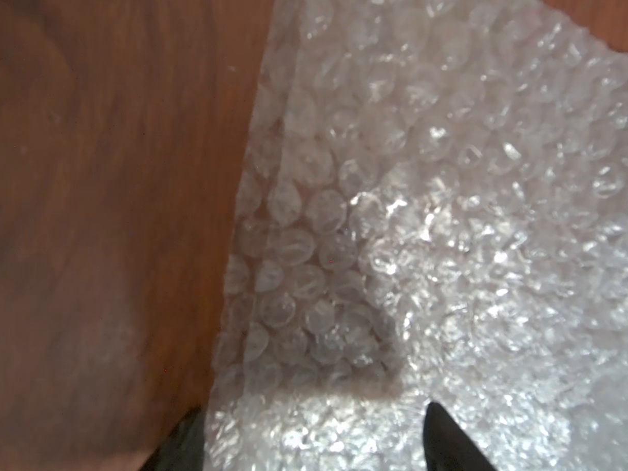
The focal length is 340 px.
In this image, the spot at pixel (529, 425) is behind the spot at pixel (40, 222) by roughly 4.4 cm.
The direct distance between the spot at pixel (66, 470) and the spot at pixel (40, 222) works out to 6.2 cm.
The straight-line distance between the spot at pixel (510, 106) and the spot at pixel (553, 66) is 1.5 cm.
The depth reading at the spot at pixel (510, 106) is 8.7 cm.
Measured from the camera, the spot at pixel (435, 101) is 8.3 cm away.
